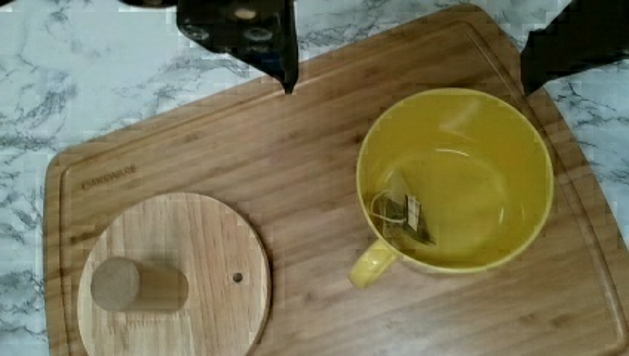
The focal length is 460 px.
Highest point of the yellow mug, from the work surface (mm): 96
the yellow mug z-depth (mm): 327
